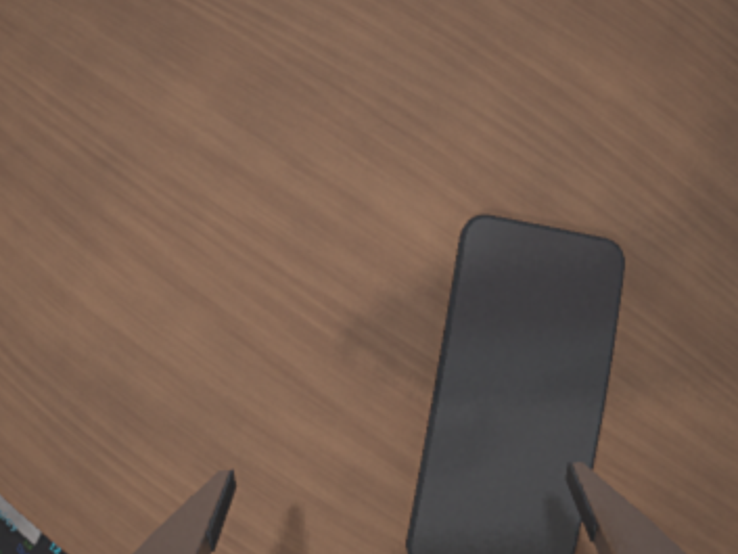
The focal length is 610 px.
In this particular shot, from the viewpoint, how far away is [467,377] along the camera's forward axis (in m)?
0.229

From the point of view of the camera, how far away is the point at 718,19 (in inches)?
9.93

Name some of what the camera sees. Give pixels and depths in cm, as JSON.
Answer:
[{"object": "phone", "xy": [515, 400], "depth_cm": 22.8}]

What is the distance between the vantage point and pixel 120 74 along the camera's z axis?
25.3 cm

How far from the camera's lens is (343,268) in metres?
0.242

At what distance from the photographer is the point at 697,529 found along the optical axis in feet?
0.748

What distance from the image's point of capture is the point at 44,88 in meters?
0.253

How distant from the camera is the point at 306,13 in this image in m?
0.254

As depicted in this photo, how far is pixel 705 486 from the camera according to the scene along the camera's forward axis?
0.754 feet
